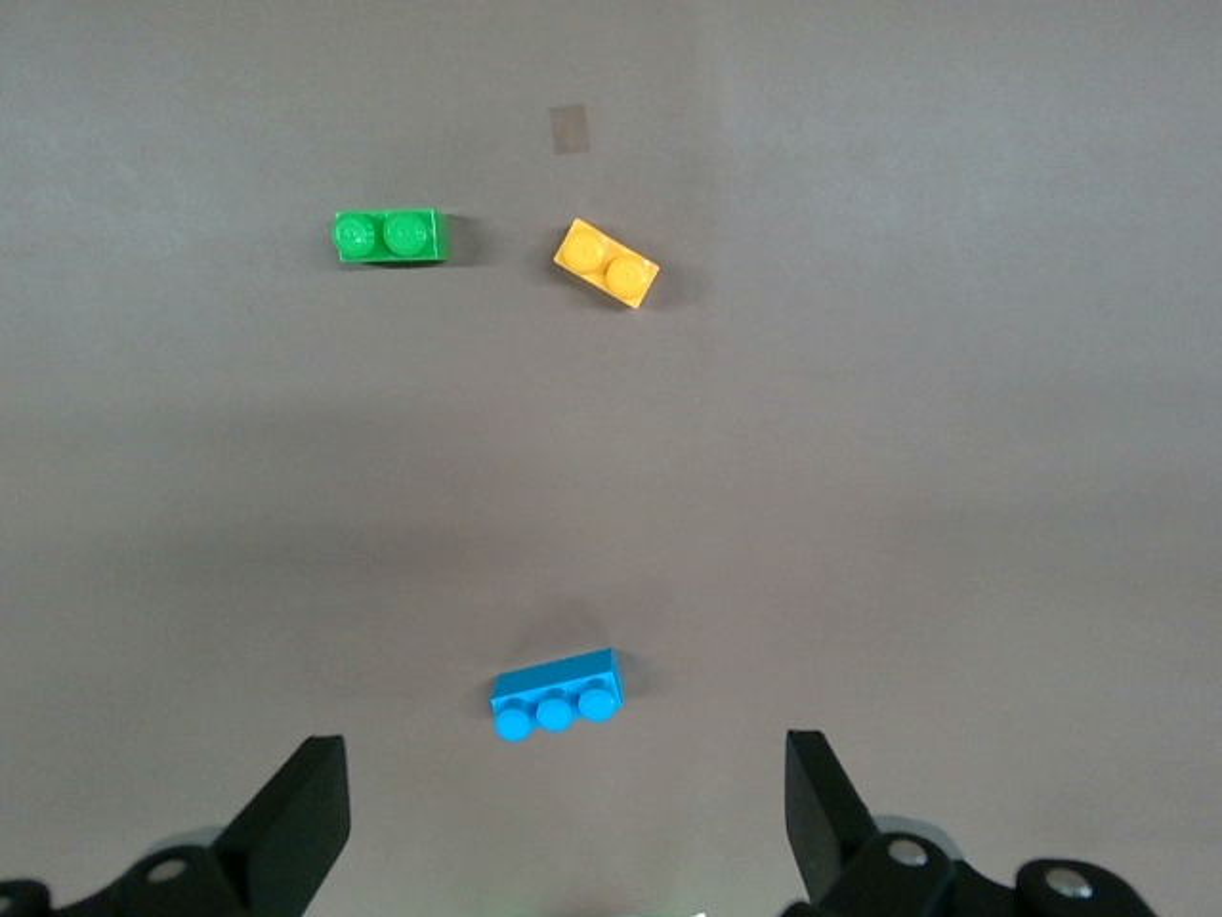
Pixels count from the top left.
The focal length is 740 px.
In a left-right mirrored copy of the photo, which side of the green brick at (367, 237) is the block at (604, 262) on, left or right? Left.
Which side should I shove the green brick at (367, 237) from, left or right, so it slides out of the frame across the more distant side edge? Left.
